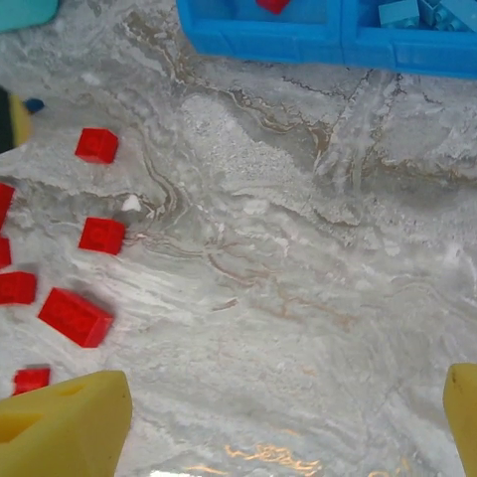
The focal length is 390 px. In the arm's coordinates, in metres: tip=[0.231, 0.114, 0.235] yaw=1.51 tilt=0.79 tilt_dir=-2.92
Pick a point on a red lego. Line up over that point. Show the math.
Red lego: pixel (75, 317)
Going straight down, the gripper lands at: (364, 368)
Gap right in the picture ≈ -0.251 m
Gap up in the picture ≈ 0.046 m
Picture right, in the arm's axes = (cos(yaw), sin(yaw)) = (cos(1.51), sin(1.51)) = (0.061, 0.998)
Picture up, in the arm's axes = (-sin(yaw), cos(yaw)) = (-0.998, 0.061)
Move = gap right × picture right + gap up × picture up = -0.251 × (0.061, 0.998) + 0.046 × (-0.998, 0.061) = (-0.061, -0.248) m
New position = tip + move = (0.231, 0.114) + (-0.061, -0.248) = (0.170, -0.134) m
Length of the move = √((-0.061)² + (-0.248)²) = 0.255 m
Lined up to begin with (within 0.02 m)? 0.255 ≥ 0.02, so no
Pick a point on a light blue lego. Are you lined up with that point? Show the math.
Light blue lego: pixel (405, 15)
Going straight down, the gripper lands at: (364, 368)
Gap right in the picture ≈ 0.060 m
Gap up in the picture ≈ 0.282 m
Picture right, in the arm's axes = (cos(yaw), sin(yaw)) = (cos(1.51), sin(1.51)) = (0.061, 0.998)
Picture up, in the arm's axes = (-sin(yaw), cos(yaw)) = (-0.998, 0.061)
Move = gap right × picture right + gap up × picture up = 0.060 × (0.061, 0.998) + 0.282 × (-0.998, 0.061) = (-0.278, 0.077) m
New position = tip + move = (0.231, 0.114) + (-0.278, 0.077) = (-0.047, 0.191) m
Length of the move = √((-0.278)² + 0.077²) = 0.288 m
Lined up (within 0.02 m)? 0.288 ≥ 0.02, so no
